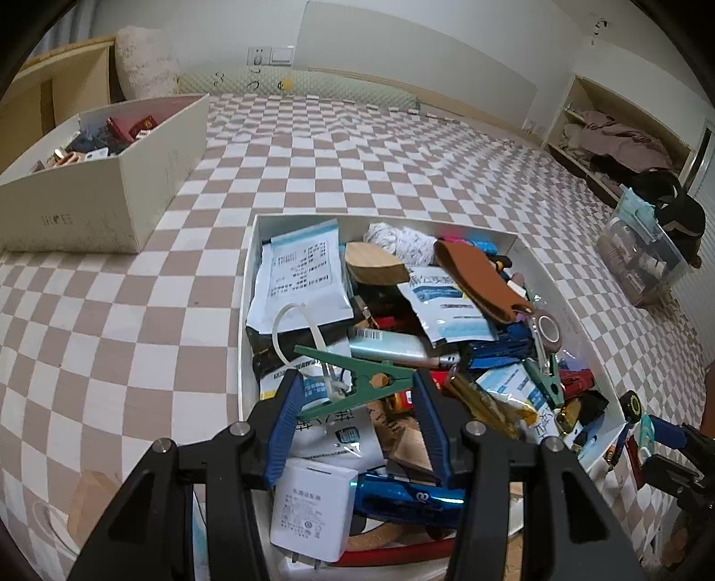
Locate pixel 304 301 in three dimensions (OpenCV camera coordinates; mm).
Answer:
(-32, -3, 172)

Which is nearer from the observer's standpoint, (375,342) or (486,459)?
(486,459)

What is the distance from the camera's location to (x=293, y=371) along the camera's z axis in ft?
0.375

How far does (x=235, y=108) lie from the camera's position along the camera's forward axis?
21.77 inches

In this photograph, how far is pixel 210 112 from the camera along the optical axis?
50.6cm

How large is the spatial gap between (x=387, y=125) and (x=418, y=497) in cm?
78.3

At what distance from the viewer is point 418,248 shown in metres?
0.243

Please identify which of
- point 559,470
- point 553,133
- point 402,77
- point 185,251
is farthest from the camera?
point 553,133

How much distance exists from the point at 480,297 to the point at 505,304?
21mm

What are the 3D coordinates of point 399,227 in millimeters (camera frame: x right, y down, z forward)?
(43, -77, 257)

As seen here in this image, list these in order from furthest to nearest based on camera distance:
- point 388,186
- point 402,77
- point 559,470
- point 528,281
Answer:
point 402,77 > point 388,186 > point 528,281 > point 559,470

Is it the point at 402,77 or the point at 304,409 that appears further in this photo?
the point at 402,77

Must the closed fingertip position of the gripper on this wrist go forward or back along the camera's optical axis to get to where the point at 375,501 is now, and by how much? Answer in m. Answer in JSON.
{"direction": "back", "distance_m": 0.020}

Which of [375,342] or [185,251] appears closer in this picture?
[375,342]

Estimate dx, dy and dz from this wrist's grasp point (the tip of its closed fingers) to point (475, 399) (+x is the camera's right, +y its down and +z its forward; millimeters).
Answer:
(73, 22, 16)

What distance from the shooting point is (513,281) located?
249 millimetres

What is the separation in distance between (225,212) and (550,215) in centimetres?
67.8

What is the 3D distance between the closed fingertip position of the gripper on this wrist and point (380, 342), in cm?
5.0

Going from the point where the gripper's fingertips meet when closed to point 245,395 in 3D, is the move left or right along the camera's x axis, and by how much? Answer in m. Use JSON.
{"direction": "left", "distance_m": 0.057}

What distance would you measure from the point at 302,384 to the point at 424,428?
5.7 centimetres

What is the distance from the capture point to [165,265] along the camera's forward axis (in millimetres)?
221

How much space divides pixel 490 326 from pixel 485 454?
0.473 feet

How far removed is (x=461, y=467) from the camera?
0.065 meters

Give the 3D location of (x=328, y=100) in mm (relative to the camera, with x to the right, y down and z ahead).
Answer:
(-84, -661, 698)

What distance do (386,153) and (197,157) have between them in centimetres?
34.9

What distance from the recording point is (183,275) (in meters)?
0.219

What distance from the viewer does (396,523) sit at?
4.26 inches
